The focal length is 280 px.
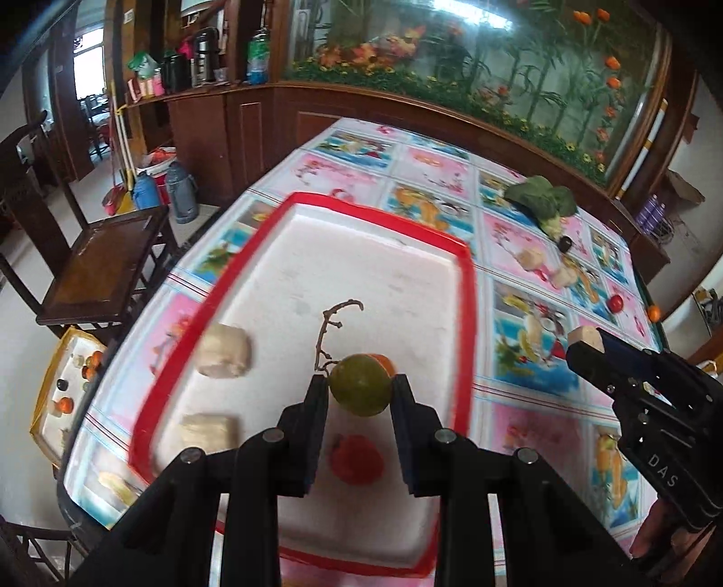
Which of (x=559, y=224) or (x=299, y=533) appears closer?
(x=299, y=533)

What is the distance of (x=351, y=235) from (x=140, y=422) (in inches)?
10.10

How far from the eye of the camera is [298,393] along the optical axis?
0.604ft

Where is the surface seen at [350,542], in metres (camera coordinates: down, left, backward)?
(0.145, 0.004, -0.130)

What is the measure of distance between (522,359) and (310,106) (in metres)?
1.328

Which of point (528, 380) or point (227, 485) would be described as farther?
point (528, 380)

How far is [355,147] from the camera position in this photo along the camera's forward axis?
43.0cm

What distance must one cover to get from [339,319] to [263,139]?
1.379 m

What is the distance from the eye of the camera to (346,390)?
0.107 metres

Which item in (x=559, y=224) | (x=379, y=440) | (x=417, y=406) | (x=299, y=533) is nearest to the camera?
(x=417, y=406)

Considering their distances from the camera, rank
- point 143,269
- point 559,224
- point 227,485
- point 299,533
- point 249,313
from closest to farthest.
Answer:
point 227,485
point 299,533
point 249,313
point 559,224
point 143,269

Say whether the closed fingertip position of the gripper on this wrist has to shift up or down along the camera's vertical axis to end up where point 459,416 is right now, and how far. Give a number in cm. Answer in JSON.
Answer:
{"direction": "down", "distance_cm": 3.8}

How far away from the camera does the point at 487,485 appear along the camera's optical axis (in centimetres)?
6.1

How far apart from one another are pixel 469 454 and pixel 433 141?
0.582 metres

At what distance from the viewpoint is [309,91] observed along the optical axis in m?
0.956

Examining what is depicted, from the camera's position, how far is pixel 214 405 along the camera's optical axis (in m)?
0.168

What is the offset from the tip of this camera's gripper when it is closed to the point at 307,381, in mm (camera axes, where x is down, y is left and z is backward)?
(15, 35, -60)

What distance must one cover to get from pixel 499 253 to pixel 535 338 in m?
0.127

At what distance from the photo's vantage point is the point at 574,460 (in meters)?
0.174

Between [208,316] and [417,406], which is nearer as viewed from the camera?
[417,406]

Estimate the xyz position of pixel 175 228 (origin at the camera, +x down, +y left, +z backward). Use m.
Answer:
(-0.471, 1.036, -1.280)

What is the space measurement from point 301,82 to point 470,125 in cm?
79.0

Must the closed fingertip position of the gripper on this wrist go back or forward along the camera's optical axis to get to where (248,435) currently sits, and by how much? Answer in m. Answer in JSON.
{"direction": "forward", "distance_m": 0.030}

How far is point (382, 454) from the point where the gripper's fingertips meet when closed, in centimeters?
7.4

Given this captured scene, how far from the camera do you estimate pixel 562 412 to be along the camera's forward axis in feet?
0.668

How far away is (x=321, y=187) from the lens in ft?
1.106

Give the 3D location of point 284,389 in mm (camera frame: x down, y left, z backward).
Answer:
(55, 51, -184)
